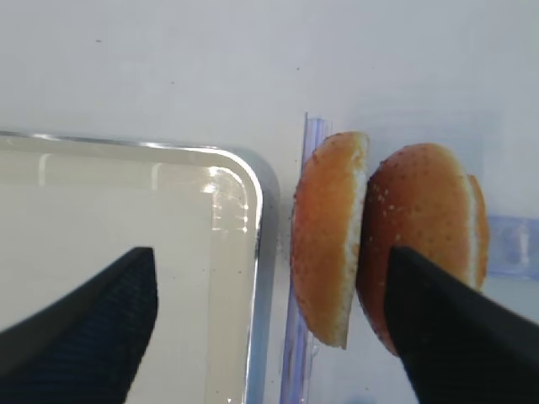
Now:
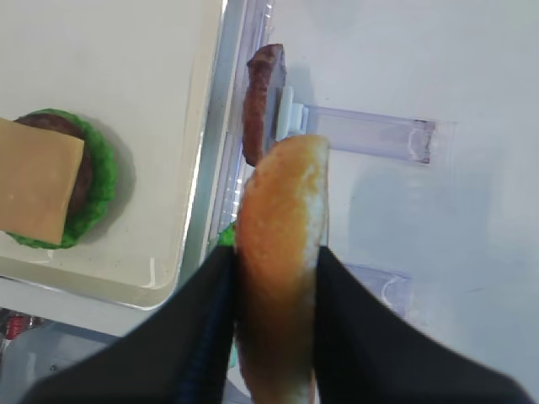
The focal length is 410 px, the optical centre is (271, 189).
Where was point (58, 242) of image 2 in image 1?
out of view
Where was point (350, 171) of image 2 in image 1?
out of view
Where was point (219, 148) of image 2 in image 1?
out of view
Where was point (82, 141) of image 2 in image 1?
out of view
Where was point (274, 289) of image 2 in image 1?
moved
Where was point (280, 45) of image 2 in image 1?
out of view
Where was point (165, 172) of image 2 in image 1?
out of view
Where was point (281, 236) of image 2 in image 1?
moved
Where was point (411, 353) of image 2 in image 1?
on the gripper
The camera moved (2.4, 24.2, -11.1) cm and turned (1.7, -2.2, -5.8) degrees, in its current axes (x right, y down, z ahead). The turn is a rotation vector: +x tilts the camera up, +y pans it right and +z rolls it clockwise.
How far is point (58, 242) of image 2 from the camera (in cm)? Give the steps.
Same point in image 1: out of view, so can't triangulate
Estimated depth ≈ 31.5 cm
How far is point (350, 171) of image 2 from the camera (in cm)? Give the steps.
Same point in image 1: out of view, so can't triangulate
Estimated depth ≈ 34.3 cm
